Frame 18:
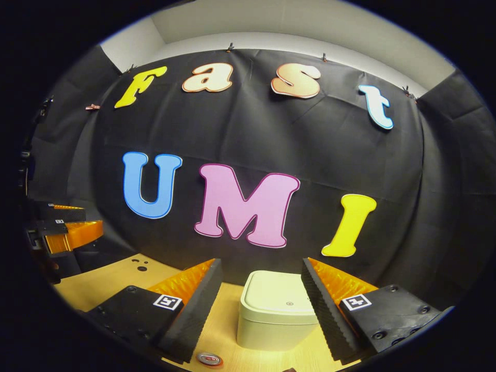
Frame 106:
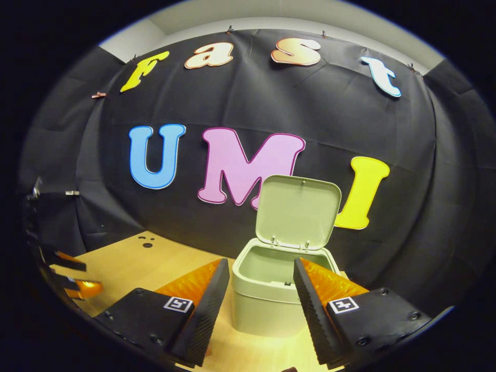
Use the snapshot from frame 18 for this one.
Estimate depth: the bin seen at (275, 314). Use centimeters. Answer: 22.0 cm
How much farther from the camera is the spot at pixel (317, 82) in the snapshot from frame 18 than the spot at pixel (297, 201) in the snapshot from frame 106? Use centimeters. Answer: 15.3 cm
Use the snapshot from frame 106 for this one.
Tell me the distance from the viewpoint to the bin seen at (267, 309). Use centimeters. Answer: 20.9 cm
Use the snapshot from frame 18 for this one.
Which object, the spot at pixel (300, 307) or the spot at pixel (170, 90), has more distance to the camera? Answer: the spot at pixel (170, 90)
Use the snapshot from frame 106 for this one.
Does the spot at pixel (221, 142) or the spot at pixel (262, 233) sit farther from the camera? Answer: the spot at pixel (221, 142)
